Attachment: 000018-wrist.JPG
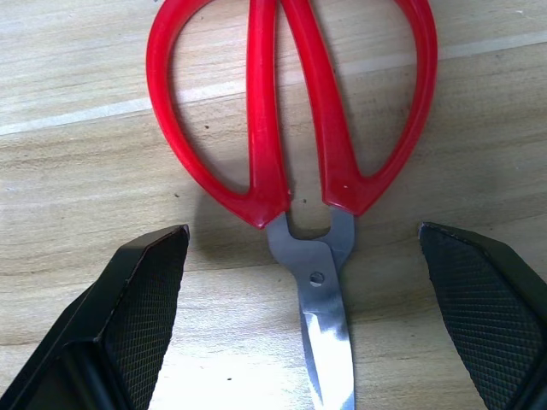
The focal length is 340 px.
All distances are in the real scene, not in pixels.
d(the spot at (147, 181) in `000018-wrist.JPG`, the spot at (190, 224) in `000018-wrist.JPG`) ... 2.2 centimeters
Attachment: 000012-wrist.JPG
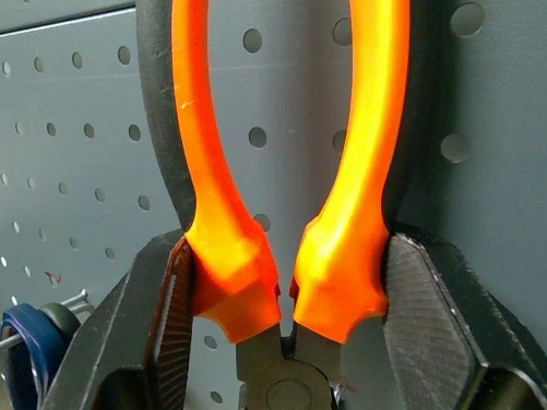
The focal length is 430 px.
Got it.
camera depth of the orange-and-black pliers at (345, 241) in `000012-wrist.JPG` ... 7.9 centimeters
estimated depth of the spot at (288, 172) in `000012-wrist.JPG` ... 11.8 centimeters
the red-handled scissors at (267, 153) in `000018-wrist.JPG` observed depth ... 10.8 centimeters
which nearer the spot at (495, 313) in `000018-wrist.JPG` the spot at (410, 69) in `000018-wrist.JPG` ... The spot at (495, 313) in `000018-wrist.JPG`
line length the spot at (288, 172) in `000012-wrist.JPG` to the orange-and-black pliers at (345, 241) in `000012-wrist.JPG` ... 4.3 centimeters
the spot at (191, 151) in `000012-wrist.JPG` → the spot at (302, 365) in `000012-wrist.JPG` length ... 5.3 centimeters
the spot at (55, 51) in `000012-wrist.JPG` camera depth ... 14.9 centimeters
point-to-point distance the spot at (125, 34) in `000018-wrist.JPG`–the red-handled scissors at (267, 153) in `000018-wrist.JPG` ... 7.2 centimeters
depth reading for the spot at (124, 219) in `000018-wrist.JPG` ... 11.7 centimeters
